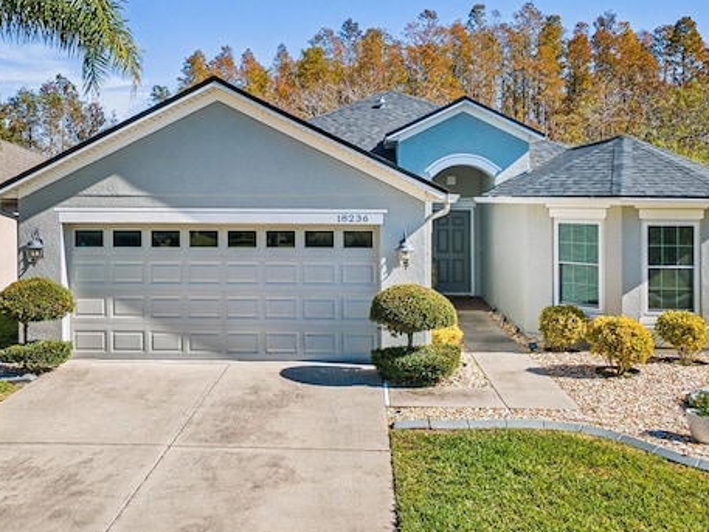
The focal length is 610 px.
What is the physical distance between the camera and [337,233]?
37.4 feet

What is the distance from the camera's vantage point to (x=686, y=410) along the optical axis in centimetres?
862

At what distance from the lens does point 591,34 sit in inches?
1825

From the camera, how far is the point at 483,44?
145 ft

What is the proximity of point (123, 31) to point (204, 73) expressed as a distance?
38.3m

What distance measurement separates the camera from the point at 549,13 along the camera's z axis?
152ft

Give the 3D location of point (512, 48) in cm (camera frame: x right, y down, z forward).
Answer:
(1148, -1584, 4441)

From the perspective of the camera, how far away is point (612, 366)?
1137 cm

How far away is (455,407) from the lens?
359 inches

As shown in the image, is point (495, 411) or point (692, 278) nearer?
point (495, 411)

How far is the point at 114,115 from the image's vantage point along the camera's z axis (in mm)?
55332

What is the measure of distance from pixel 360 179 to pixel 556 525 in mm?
6832

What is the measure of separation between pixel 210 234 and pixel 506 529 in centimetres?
755

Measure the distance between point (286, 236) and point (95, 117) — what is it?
4889 cm

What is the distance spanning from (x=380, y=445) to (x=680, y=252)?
7998 mm

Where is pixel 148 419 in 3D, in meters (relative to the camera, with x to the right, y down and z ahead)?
(-2.88, 2.13, 8.56)

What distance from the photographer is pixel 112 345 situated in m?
11.4

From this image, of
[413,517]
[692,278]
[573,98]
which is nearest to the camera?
[413,517]

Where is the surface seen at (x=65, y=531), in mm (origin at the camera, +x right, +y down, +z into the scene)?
(-2665, 2438, 5686)

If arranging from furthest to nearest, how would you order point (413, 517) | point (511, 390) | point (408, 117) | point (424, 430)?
point (408, 117), point (511, 390), point (424, 430), point (413, 517)

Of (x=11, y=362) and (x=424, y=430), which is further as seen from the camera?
(x=11, y=362)

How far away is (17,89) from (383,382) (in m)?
52.4

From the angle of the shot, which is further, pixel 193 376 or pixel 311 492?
pixel 193 376
